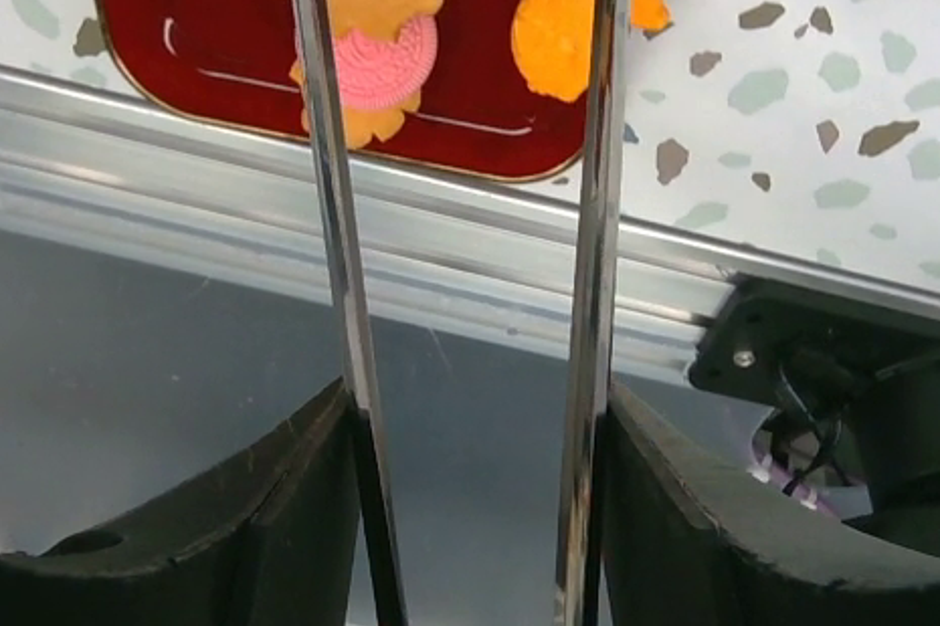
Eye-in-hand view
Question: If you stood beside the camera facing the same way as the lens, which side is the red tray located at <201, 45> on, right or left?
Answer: Left.

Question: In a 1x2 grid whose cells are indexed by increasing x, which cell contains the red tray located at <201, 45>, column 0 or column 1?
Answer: Column 0.

